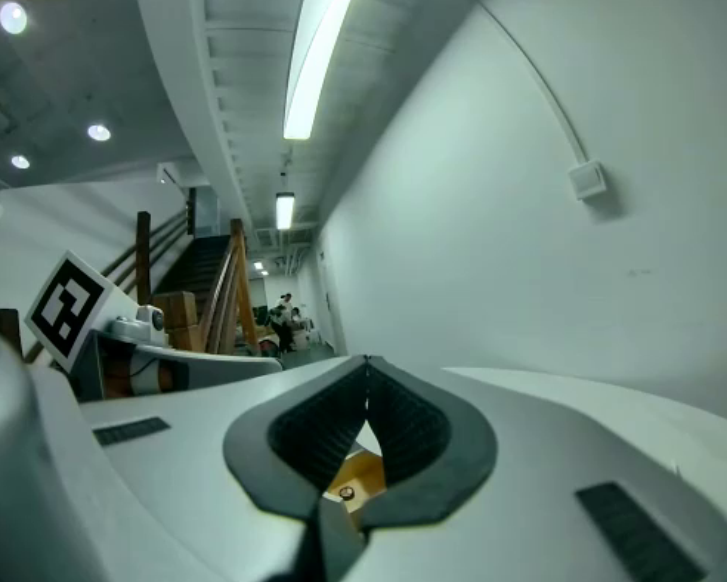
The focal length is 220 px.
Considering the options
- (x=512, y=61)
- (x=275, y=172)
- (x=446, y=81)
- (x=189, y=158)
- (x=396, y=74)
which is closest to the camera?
(x=512, y=61)

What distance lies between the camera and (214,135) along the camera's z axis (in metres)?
1.091

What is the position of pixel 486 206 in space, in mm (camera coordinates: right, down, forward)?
(465, -306, 726)

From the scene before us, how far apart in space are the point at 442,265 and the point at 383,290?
2.352ft

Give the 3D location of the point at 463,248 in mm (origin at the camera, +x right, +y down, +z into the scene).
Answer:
(430, -172, 897)

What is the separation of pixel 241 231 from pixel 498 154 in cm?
282.2

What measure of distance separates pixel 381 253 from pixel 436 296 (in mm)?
612

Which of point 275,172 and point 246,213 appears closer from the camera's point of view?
point 275,172

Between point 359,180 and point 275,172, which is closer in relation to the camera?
point 359,180

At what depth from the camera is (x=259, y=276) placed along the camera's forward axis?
4.283m

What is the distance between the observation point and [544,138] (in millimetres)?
445

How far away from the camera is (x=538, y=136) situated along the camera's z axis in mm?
459

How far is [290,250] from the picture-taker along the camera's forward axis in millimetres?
3834

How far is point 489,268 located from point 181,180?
5374 mm

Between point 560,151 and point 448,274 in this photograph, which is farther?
point 448,274

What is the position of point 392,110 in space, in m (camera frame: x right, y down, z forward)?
(0.168, -1.079, 1.065)

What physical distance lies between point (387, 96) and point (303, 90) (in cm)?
56.3

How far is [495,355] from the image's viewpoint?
0.851 m

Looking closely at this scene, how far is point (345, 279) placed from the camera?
2579 mm

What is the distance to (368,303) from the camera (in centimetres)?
205.0

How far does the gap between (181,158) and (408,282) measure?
4611mm

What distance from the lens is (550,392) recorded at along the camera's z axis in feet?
1.796

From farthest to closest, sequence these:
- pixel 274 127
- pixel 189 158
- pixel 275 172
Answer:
pixel 189 158 > pixel 275 172 > pixel 274 127
